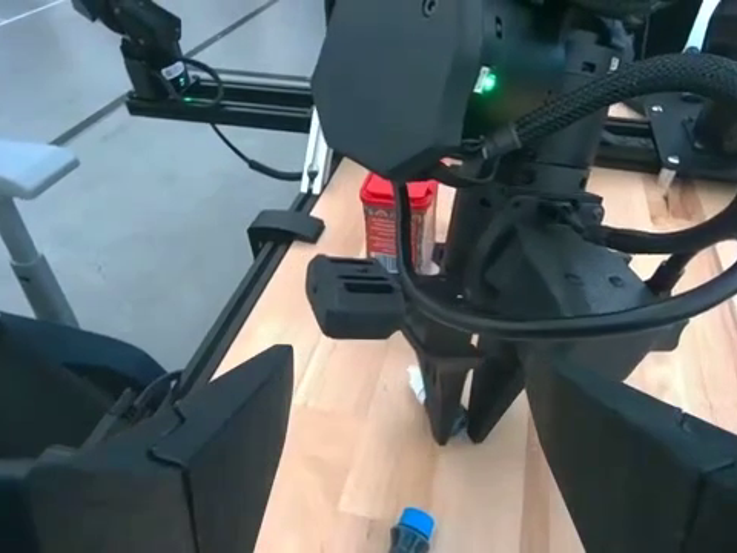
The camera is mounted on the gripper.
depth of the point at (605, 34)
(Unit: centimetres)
17.6 centimetres.
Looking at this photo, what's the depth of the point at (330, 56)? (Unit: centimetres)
Close to 16.4 centimetres.
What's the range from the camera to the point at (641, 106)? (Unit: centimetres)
Looks like 54.5 centimetres.
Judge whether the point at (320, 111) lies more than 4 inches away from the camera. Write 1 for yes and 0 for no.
1
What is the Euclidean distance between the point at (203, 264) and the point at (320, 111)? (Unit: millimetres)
The distance is about 1512 millimetres.
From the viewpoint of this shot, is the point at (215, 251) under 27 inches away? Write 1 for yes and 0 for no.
0
